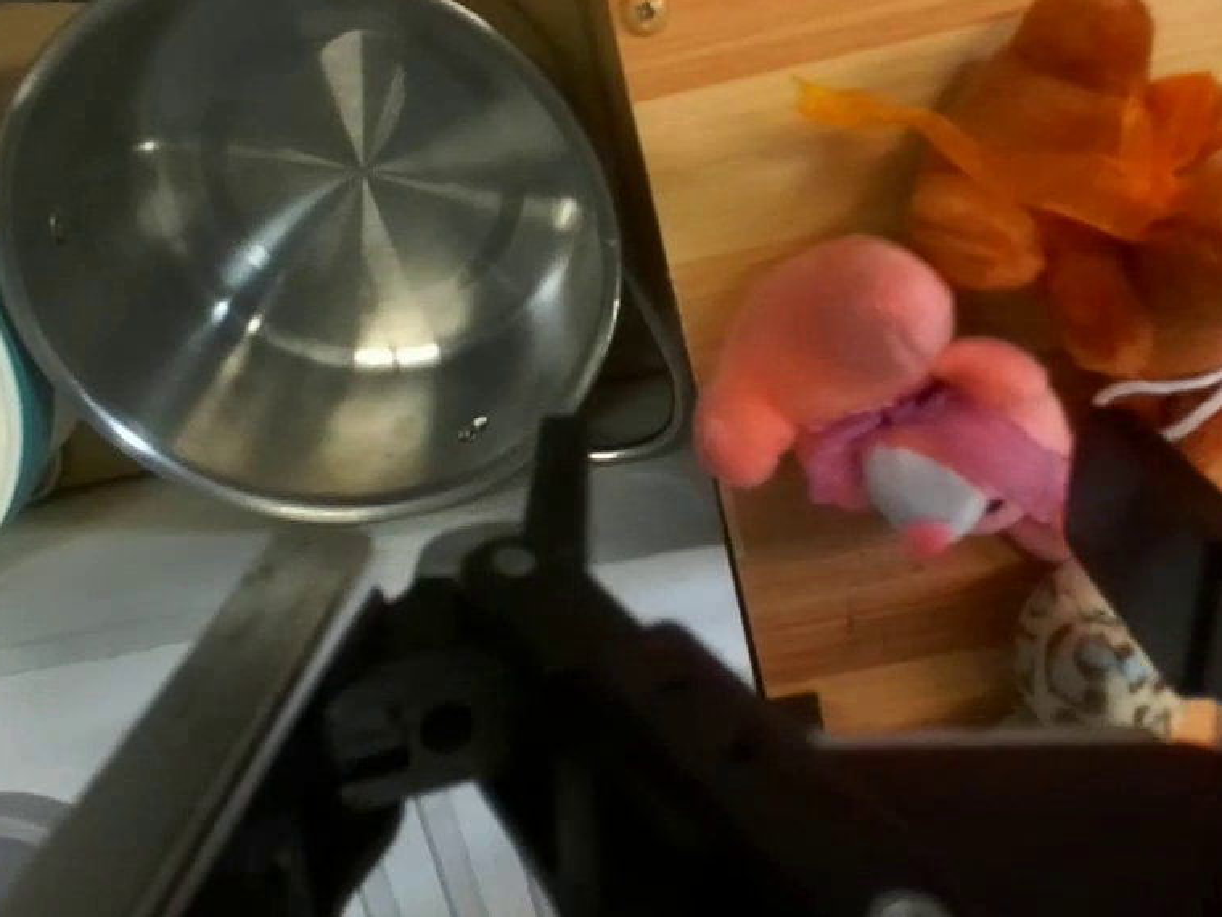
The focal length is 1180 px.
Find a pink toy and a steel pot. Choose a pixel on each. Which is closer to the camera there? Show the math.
Pink toy: pixel (918, 419), depth ~ 18.1 cm
Steel pot: pixel (311, 250), depth ~ 27.5 cm
Compare the depths: 18.1 < 27.5
Closer: pink toy
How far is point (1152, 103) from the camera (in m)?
0.175
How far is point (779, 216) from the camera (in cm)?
20.8
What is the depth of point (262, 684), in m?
0.099
